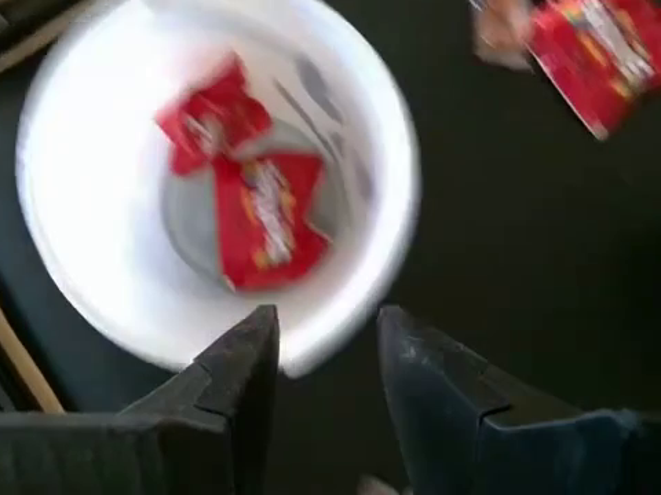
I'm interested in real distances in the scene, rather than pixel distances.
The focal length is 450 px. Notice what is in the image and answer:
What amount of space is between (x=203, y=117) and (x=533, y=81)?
0.688 feet

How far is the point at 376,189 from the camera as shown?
196 millimetres

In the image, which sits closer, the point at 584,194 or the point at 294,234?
the point at 294,234

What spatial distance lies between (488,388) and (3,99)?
0.33 m

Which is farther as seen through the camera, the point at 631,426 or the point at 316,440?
the point at 316,440

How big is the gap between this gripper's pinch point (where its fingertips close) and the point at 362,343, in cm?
18.1

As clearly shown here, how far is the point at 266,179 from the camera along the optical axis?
0.26 metres

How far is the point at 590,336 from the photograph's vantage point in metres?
0.29

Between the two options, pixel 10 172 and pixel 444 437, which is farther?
pixel 10 172

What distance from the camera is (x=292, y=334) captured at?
183mm

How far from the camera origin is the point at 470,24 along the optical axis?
0.955 feet

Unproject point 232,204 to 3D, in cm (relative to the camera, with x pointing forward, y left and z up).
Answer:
(25.6, 5.8, 2.5)

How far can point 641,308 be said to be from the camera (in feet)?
0.98

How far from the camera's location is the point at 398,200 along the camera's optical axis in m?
0.19

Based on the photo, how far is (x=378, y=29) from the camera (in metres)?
0.29

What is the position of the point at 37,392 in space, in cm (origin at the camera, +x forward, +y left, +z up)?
(26.9, 18.8, -9.4)

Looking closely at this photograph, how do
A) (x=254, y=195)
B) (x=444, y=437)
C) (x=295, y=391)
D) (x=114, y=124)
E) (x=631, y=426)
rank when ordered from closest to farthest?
1. (x=631, y=426)
2. (x=444, y=437)
3. (x=114, y=124)
4. (x=254, y=195)
5. (x=295, y=391)

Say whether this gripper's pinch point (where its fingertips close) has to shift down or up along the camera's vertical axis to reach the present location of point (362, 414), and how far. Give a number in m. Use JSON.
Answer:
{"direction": "down", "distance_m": 0.086}

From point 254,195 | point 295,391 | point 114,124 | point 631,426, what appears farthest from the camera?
point 295,391

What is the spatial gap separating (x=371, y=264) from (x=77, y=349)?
20.5 cm

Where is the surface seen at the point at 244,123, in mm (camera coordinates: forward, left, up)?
(244, 48, 69)

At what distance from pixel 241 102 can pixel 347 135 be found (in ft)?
0.20

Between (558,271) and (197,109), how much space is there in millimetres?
239

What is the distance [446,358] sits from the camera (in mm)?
78

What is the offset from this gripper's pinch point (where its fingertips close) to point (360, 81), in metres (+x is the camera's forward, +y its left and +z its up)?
(0.076, -0.011, 0.088)

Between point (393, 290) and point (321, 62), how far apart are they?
0.494ft

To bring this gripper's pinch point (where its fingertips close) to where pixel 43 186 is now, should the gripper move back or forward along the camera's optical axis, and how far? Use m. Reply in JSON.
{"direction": "forward", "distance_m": 0.053}
